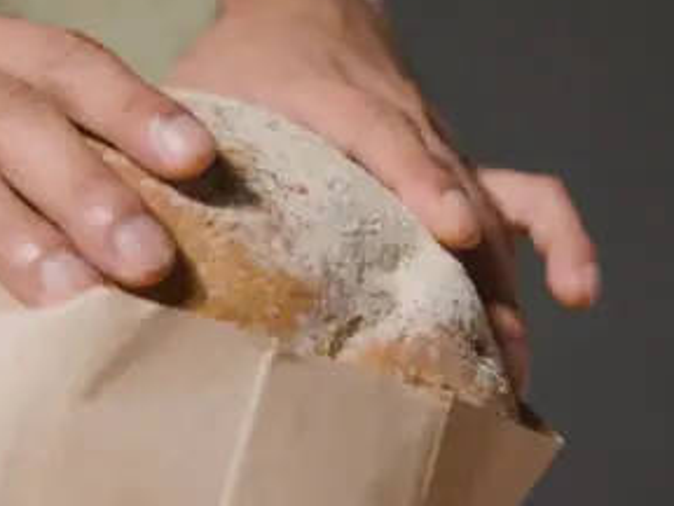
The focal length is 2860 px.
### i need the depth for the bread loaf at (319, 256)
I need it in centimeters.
about 70.1 centimeters

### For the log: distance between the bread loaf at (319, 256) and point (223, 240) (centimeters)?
about 2.9 centimeters

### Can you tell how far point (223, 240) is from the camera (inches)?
about 27.0 inches

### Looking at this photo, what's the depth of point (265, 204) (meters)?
about 0.704 meters

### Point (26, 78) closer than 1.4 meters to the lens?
yes

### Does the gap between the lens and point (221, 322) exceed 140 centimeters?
no

